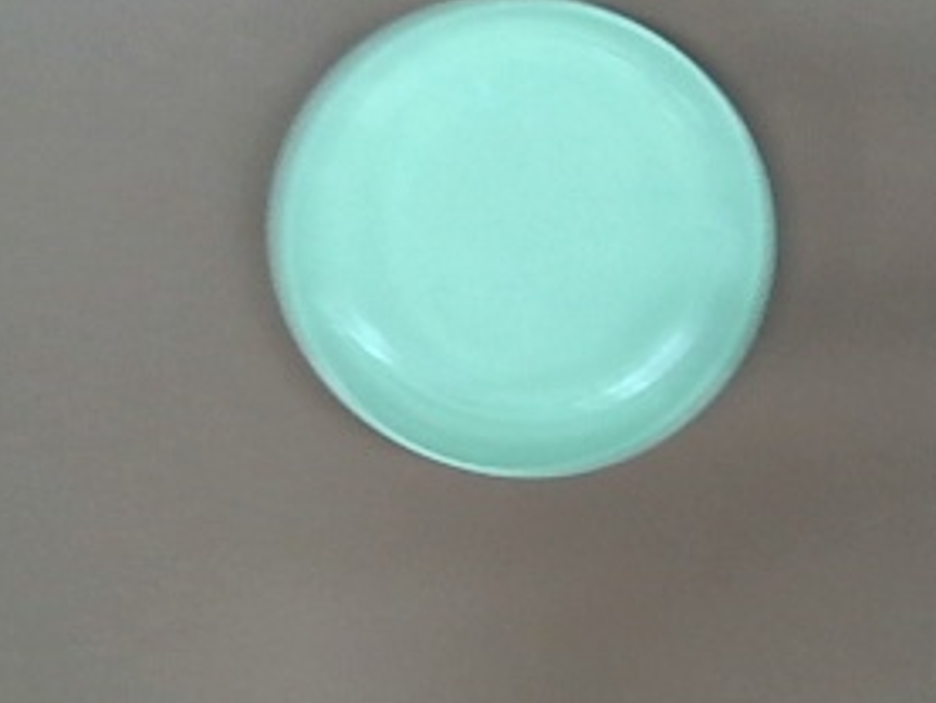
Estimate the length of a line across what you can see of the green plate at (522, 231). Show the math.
Physical size ~ 20.5 cm
Edges: (268, 236), (775, 236)
Size in the image = 775 - 268 = 507 px
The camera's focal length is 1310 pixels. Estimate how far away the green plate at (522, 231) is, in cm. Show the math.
Distance from the camera = focal length * physical size / size in the image = 1310 * 20.5 / 507 = 53.0 cm
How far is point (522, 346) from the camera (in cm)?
56.6
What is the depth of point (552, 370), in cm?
56.9
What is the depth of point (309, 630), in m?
0.602
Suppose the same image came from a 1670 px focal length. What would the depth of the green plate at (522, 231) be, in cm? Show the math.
Distance from the camera = focal length * physical size / size in the image = 1670 * 20.5 / 507 = 67.5 cm
